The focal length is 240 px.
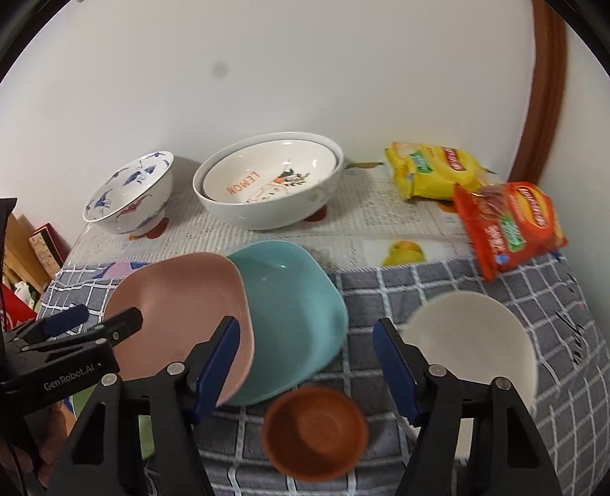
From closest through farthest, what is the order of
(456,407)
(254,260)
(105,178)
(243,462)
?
(456,407) < (243,462) < (254,260) < (105,178)

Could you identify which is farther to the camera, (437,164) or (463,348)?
(437,164)

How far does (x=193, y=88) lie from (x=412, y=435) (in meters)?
0.51

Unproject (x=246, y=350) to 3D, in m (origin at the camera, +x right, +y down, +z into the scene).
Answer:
(-0.039, 0.067, 0.148)

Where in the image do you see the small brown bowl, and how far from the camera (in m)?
(315,432), 0.140 m

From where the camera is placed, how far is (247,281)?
24.3 centimetres

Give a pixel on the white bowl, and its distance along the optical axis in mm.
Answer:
[471,337], 154 mm

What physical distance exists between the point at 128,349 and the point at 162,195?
22.7cm

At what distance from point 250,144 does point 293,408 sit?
36.5cm

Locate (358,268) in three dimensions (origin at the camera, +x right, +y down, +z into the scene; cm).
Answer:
(5.5, 2.1, 24.6)

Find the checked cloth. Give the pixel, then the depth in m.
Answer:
(459, 282), 0.221 m

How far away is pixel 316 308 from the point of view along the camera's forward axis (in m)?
0.21

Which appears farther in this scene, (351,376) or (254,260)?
(254,260)

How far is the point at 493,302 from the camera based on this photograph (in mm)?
145

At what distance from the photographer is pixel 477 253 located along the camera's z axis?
219 millimetres

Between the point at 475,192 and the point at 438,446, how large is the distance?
0.28 metres

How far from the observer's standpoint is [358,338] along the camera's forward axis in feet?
0.65

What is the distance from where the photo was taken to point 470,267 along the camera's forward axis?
0.23m

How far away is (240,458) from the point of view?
5.14 inches

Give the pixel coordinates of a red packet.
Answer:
(507, 226)

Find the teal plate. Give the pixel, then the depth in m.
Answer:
(297, 306), 0.223 m

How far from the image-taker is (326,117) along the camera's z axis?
0.36m

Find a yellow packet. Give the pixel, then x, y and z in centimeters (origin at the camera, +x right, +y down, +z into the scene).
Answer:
[432, 171], at (17.3, -10.6, 29.0)
